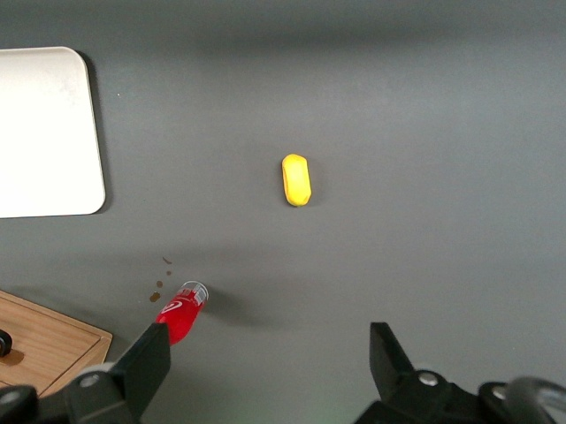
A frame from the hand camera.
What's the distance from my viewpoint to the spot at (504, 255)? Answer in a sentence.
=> Its depth is about 59.3 centimetres.
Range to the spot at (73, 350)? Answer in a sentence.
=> The camera is 55.2 centimetres from the spot at (73, 350).
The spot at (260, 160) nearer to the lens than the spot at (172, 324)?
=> No
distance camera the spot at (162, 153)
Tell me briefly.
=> Somewhere near 56.4 centimetres.
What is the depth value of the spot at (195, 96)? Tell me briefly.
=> Maybe 54.7 centimetres.
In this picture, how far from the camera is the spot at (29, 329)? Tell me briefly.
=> About 55.5 centimetres from the camera.
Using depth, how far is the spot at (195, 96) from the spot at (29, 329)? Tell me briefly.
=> 46.9 centimetres
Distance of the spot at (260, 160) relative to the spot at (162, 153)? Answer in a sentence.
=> I'd say 16.3 centimetres.
